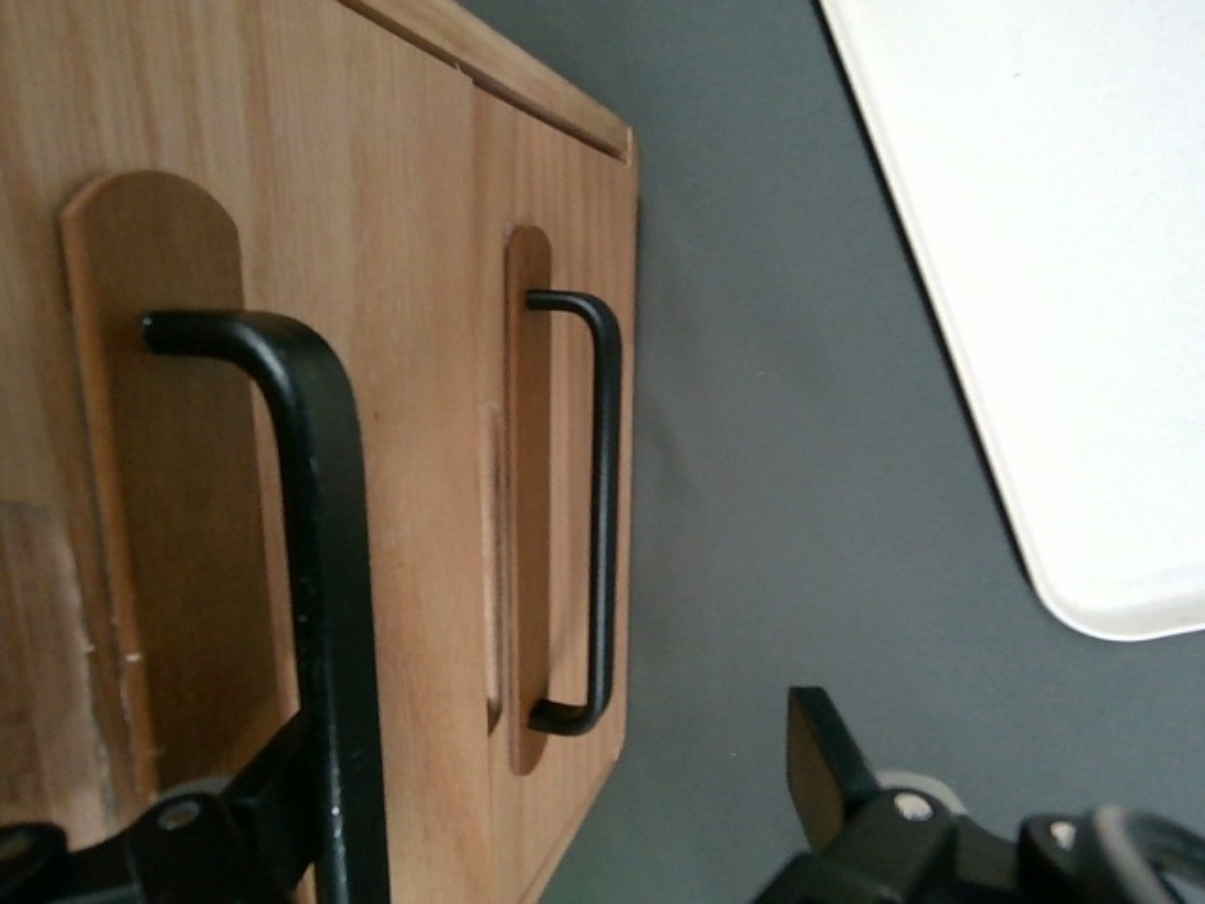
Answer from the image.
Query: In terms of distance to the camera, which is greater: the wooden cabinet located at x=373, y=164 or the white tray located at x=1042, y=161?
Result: white tray
